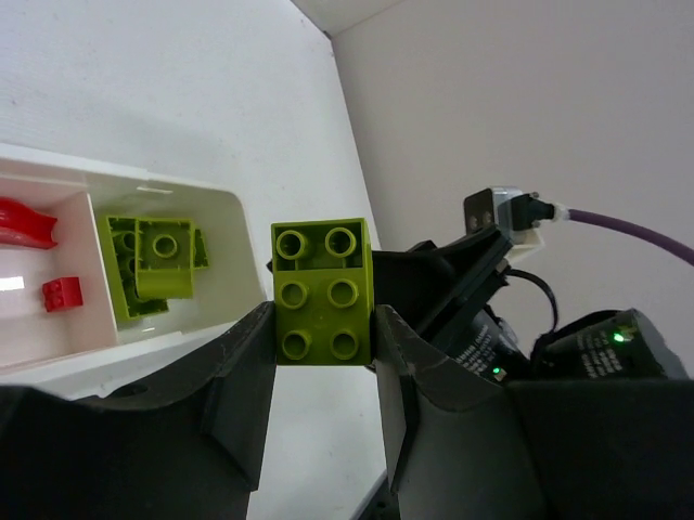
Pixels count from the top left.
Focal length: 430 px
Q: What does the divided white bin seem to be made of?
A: Smooth plastic
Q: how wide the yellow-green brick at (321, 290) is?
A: 3.3 cm.
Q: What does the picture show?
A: A dark gripper holds a green toy brick above a white surface, beside a white bin of red and green pieces and in view of another robot arm.
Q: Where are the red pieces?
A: The red pieces are in the white bin, in the compartment next to the green bricks.
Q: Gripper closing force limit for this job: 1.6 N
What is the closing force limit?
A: 1.6 N
